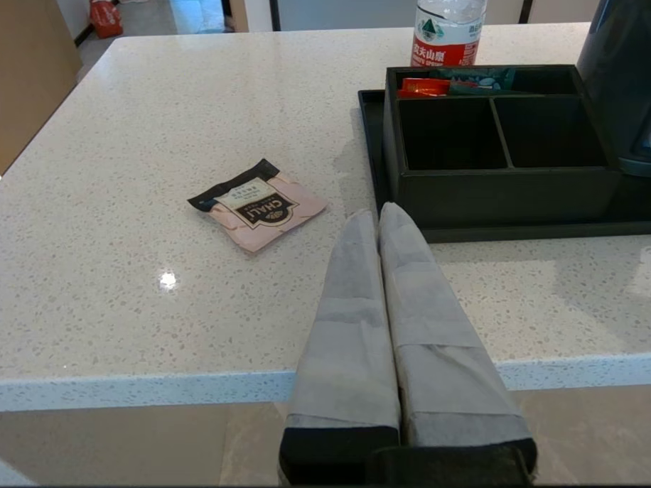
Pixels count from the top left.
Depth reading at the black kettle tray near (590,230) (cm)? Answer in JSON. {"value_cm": 34.3}
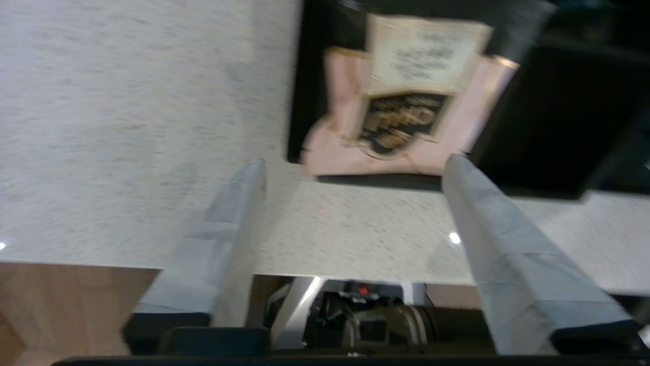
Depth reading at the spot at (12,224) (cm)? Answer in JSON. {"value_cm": 23.1}
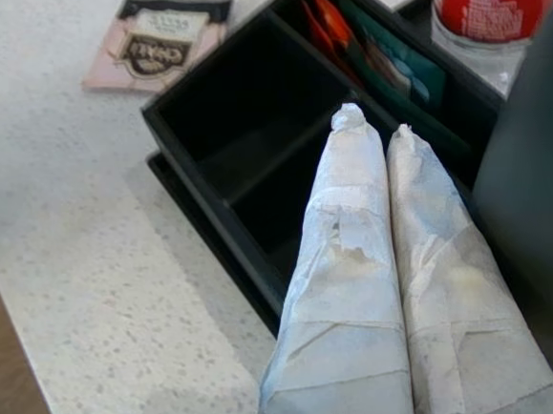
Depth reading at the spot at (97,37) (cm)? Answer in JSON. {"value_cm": 45.8}
